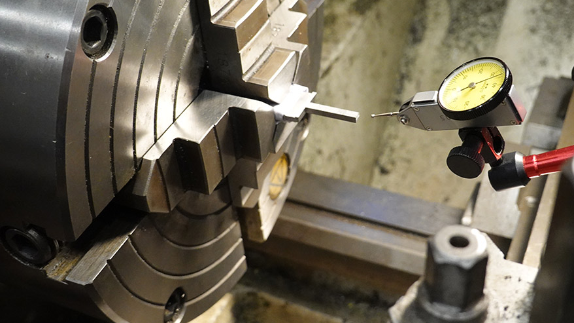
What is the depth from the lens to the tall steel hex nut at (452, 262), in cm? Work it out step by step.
Edge pixels: (459, 225), (459, 309)
Actual size across the view ≈ 3.2 cm
Size in the image = 309 − 225 = 84 px
Focal length ≈ 1080 px
Distance = focal length × actual size / size in the image = 1080 × 3.2 / 84 = 41.1 cm
